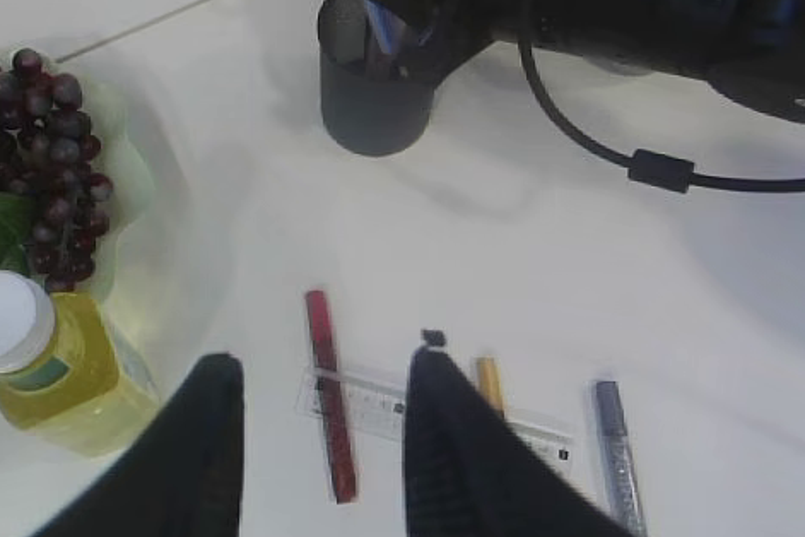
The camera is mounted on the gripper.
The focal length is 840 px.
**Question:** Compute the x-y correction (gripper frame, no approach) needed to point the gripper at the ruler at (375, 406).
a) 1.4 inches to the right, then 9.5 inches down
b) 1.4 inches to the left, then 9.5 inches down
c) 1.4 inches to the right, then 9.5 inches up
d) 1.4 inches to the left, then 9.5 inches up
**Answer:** a

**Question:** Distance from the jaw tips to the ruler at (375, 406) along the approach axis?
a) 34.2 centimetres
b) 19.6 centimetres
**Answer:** a

